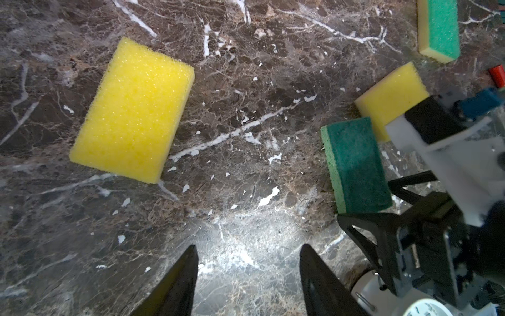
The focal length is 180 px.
With the photo rotated by one half turn, is the green sponge at (353,158) to the right or left of the yellow sponge at (123,142)?
A. left B. right
A
A point further along the ray from the yellow sponge at (123,142) past the green sponge at (353,158) lies on which side of the green sponge at (353,158), left or right?
A. right B. left
A
